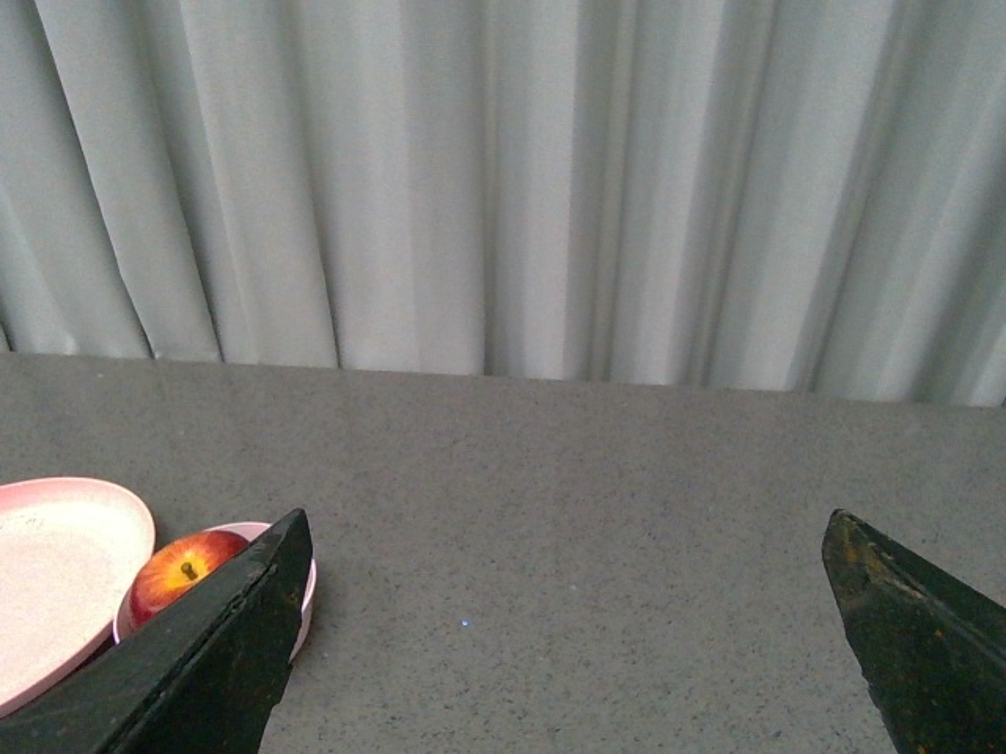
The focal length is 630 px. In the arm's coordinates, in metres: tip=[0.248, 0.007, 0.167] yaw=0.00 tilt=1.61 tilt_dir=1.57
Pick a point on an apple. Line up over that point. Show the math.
Apple: at (186, 570)
Where the gripper would land: below the picture
Offset right in the picture ≈ -0.200 m
Offset up in the picture ≈ 0.194 m
Picture right, in the arm's axes = (cos(yaw), sin(yaw)) = (cos(0.00), sin(0.00)) = (1.000, 0.000)
Picture up, in the arm's axes = (-sin(yaw), cos(yaw)) = (0.000, 1.000)
Move = offset right * picture right + offset up * picture up = -0.200 * (1.000, 0.000) + 0.194 * (0.000, 1.000) = (-0.200, 0.194) m
Goal = tip + move = (0.248, 0.007) + (-0.200, 0.194) = (0.048, 0.201) m
Length of the move = sqrt((-0.200)^2 + 0.194^2) = 0.279 m
Lined up already (within 0.02 m)? 0.279 >= 0.02, so no
